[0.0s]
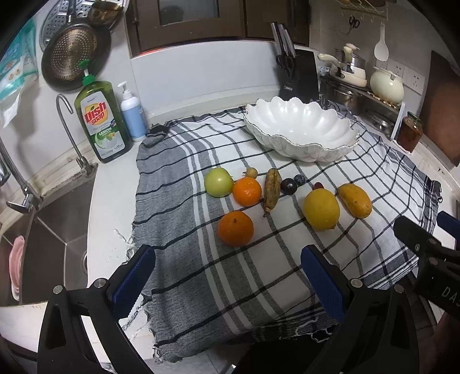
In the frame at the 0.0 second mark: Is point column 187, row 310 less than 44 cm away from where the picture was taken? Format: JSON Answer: {"estimate": true}
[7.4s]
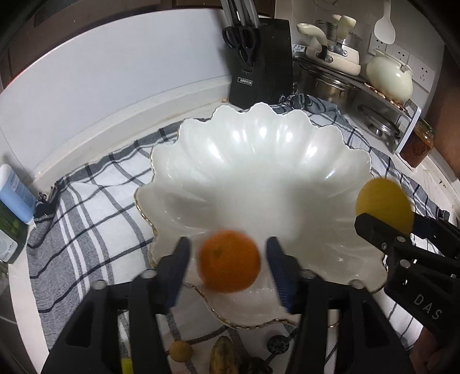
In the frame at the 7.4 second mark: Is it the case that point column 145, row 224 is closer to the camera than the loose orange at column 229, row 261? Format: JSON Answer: {"estimate": false}
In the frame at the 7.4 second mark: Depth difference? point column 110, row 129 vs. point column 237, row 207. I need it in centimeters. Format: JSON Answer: {"estimate_cm": 5.9}
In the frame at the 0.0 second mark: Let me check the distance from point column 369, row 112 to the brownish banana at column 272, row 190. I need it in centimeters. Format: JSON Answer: {"estimate_cm": 64.8}
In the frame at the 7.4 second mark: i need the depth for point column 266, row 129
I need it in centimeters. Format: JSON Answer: {"estimate_cm": 25.3}
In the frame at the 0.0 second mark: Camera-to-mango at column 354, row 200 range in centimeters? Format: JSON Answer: {"estimate_cm": 23.7}
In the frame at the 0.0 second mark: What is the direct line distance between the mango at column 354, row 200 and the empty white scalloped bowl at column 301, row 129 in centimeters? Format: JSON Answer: {"estimate_cm": 27.4}
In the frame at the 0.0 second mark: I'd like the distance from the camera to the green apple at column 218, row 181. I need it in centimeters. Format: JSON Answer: {"estimate_cm": 27.1}
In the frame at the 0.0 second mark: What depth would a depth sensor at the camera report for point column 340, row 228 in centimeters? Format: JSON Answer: {"estimate_cm": 23.8}
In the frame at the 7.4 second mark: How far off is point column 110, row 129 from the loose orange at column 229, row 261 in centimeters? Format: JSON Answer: {"estimate_cm": 33.3}
